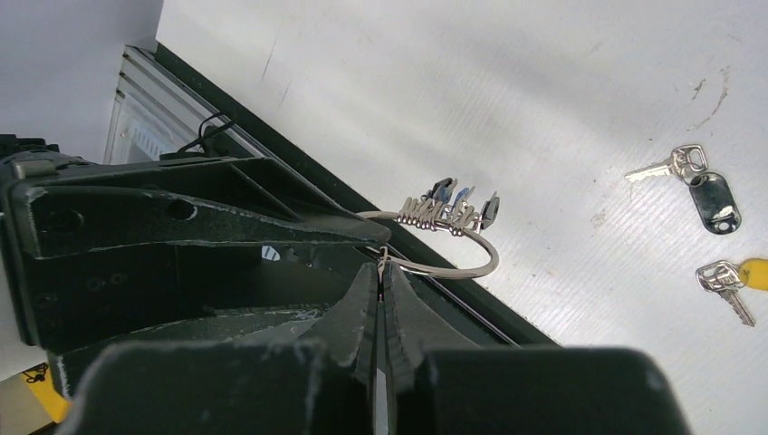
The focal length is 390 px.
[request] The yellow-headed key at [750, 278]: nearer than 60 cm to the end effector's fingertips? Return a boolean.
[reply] true
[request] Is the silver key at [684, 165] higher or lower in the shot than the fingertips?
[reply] higher
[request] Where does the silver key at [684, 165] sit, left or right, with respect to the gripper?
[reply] right
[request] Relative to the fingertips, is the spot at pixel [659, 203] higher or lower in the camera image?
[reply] higher
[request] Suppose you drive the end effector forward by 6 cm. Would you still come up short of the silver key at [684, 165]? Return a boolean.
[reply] true
